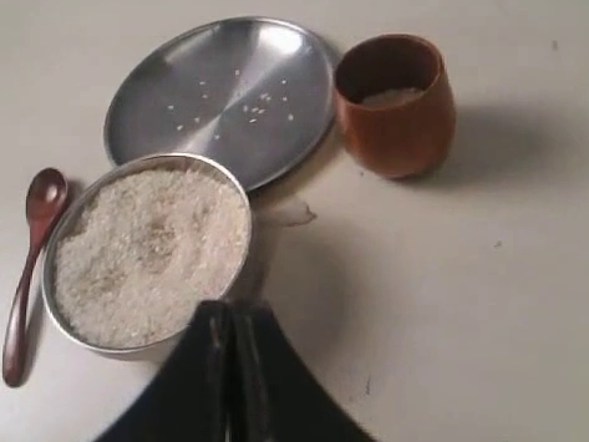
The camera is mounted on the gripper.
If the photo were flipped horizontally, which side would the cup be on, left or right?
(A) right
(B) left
(B) left
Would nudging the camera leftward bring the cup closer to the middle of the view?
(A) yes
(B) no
(B) no
